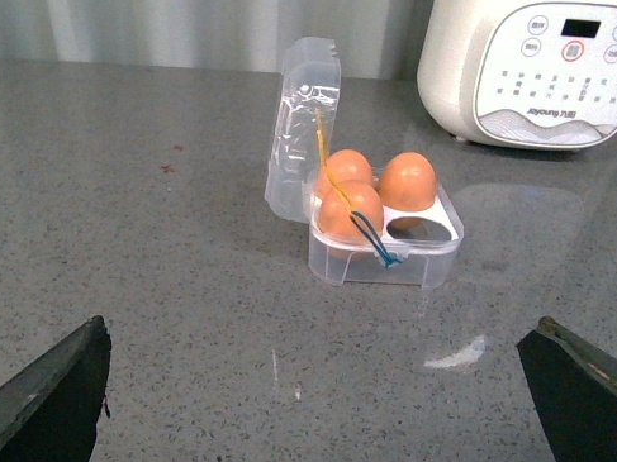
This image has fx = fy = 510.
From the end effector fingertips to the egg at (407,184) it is 266 millimeters.
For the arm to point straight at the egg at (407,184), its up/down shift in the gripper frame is 78 millimeters down.
